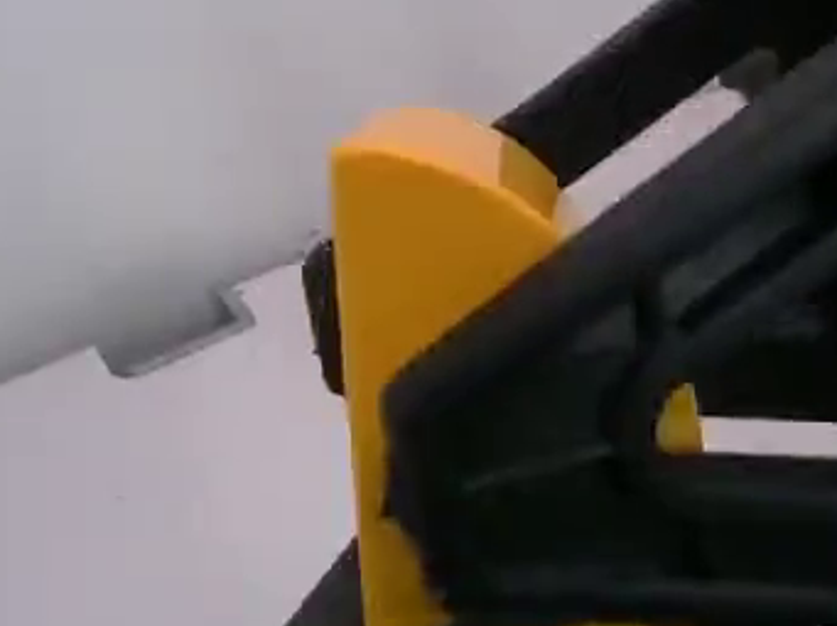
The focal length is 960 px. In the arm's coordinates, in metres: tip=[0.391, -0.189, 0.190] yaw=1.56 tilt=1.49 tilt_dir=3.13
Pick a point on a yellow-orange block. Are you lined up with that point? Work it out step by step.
Yellow-orange block: at (433, 266)
Spot straight below the gripper: (543, 544)
Offset right in the image ≈ -0.008 m
Offset up in the image ≈ -0.013 m, ignoring height (the point only appears above the landing spot because of the viewpoint)
Image right, in the arm's axes = (cos(yaw), sin(yaw)) = (cos(1.56), sin(1.56)) = (0.011, 1.000)
Image up, in the arm's axes = (-sin(yaw), cos(yaw)) = (-1.000, 0.011)
Move = offset right × image right + offset up × image up = -0.008 × (0.011, 1.000) + (-0.013) × (-1.000, 0.011) = (0.013, -0.008) m
Target = tip + move = (0.391, -0.189) + (0.013, -0.008) = (0.404, -0.197) m
Length of the move = √(0.013² + (-0.008)²) = 0.015 m
Lined up (within 0.02 m)? 0.015 < 0.02, so yes
